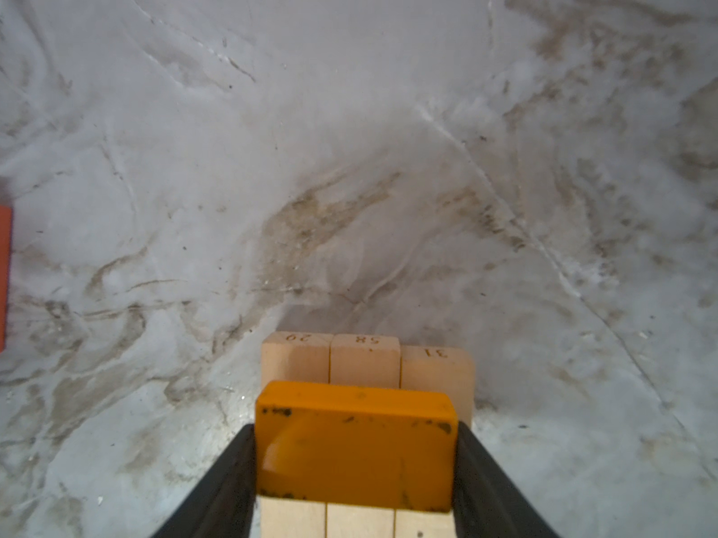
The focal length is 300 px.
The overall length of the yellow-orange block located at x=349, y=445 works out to 5.5cm.
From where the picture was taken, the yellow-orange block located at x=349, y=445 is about 8.3cm away.
